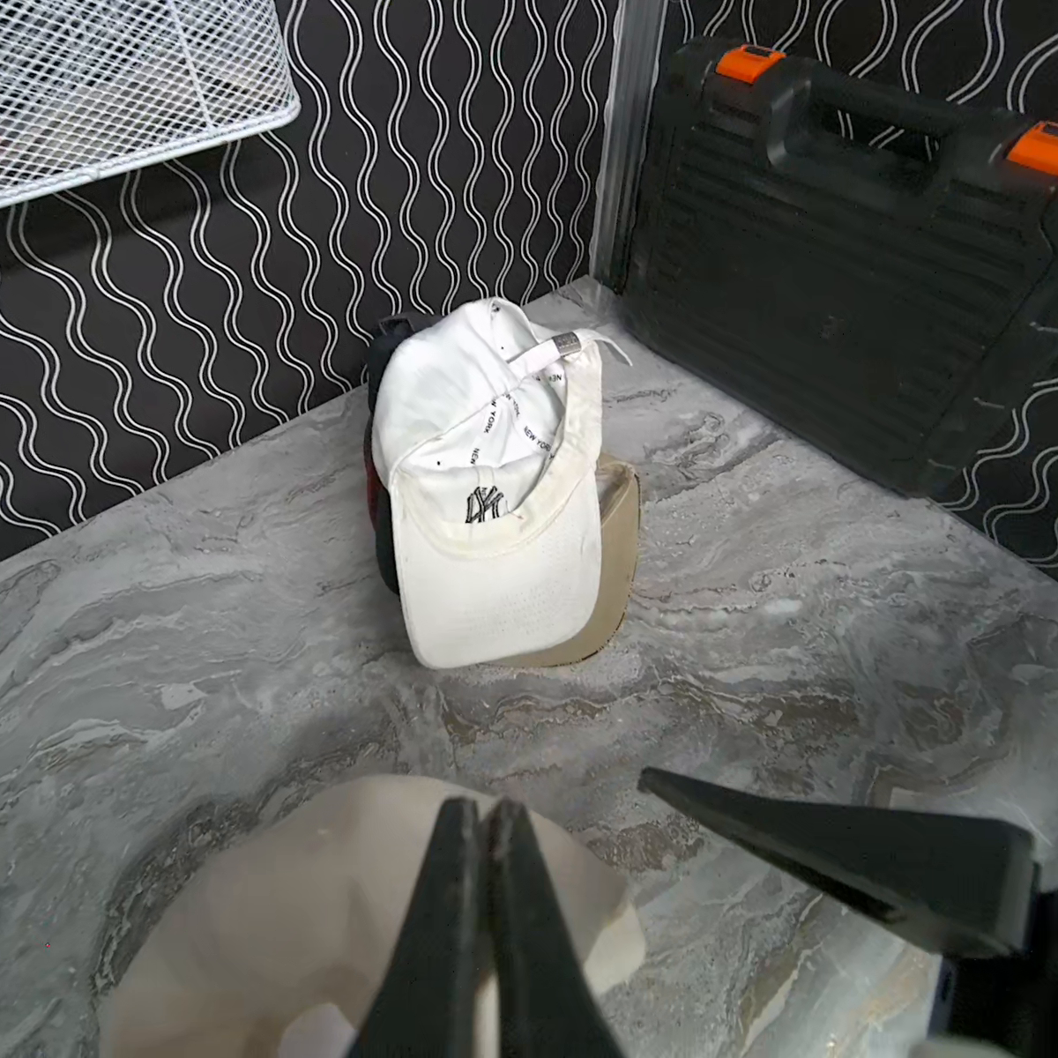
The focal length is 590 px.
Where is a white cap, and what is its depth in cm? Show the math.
Pixel: (487, 420)
Endpoints: (486, 299), (486, 660)
Size in the image = 660 - 299 = 361 px
True size: about 25.5 cm
Distance = focal length * true size / size in the image = 590 * 25.5 / 361 = 41.7 cm
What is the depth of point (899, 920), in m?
0.133
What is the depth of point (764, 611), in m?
0.494
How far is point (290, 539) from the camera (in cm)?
54.5
